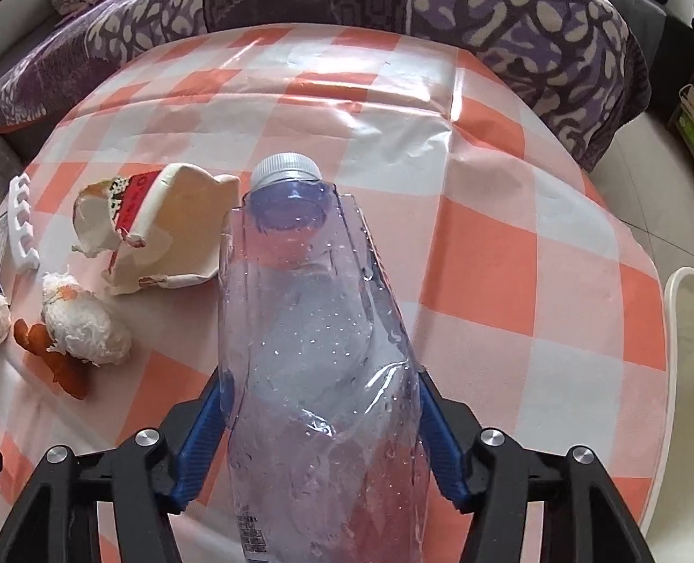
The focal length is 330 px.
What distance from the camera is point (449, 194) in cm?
15.4

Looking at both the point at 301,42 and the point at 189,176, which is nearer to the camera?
the point at 189,176

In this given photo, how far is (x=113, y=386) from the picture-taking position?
0.130m

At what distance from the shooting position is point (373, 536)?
0.069 metres

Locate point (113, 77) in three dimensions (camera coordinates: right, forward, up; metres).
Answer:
(-0.307, 0.298, 0.282)

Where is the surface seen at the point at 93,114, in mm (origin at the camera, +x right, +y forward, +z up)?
(-260, 238, 180)

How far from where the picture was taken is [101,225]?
118mm

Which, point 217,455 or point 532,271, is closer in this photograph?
point 217,455

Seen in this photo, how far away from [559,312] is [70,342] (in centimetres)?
22.7

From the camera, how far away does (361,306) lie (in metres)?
0.098

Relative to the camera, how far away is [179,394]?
0.421 feet

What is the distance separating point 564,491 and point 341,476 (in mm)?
58

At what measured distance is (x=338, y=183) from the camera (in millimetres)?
167

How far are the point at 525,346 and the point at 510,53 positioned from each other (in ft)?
1.046

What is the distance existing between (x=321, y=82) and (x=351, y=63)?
0.131ft

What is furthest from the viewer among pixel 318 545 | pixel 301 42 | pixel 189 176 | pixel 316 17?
pixel 316 17

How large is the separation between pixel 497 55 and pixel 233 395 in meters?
0.384

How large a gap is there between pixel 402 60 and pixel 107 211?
237 millimetres

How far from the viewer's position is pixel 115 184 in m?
0.115

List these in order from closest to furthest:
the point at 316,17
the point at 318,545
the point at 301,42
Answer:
the point at 318,545 < the point at 301,42 < the point at 316,17

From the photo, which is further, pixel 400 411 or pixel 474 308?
pixel 474 308

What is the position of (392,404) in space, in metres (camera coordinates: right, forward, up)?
(0.013, 0.085, -0.033)

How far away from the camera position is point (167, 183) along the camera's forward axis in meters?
0.099
